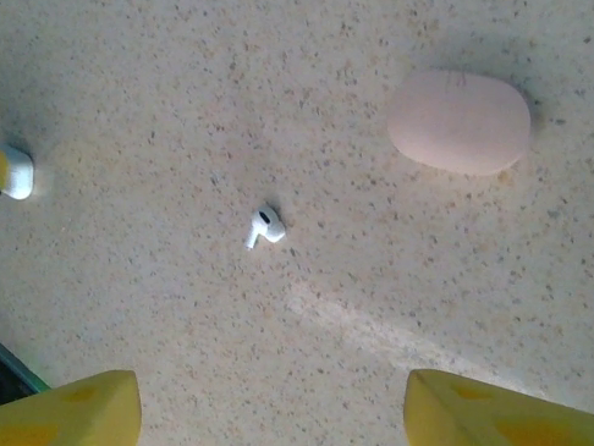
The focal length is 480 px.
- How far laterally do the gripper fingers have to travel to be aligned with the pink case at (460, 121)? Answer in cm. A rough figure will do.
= 8 right
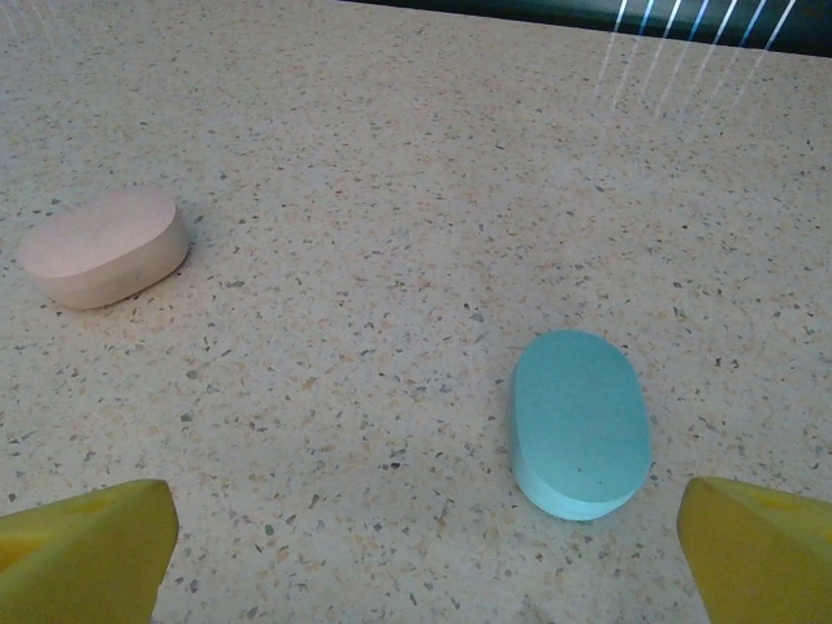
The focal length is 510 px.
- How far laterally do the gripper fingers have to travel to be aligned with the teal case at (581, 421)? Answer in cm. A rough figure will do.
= 5 right
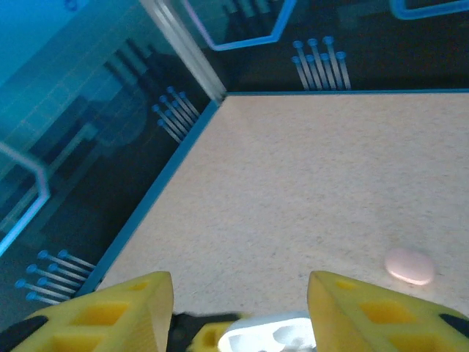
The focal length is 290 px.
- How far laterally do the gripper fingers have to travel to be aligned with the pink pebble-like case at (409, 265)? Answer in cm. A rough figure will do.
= 23 right
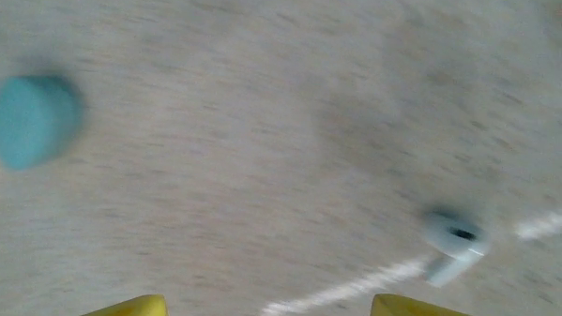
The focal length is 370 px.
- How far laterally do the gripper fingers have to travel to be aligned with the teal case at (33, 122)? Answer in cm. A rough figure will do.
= 12 left
